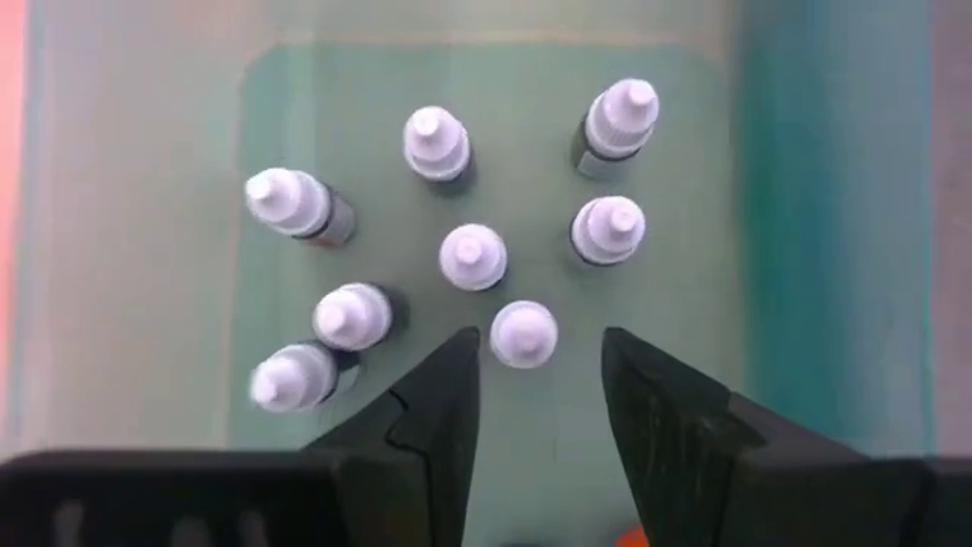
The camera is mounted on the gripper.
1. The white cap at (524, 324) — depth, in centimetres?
Estimated at 12.1 centimetres.
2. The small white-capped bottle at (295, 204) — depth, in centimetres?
Estimated at 12.4 centimetres.
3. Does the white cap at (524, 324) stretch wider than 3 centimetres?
no
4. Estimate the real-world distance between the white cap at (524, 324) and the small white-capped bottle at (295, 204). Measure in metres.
About 0.065 metres, straight-line.
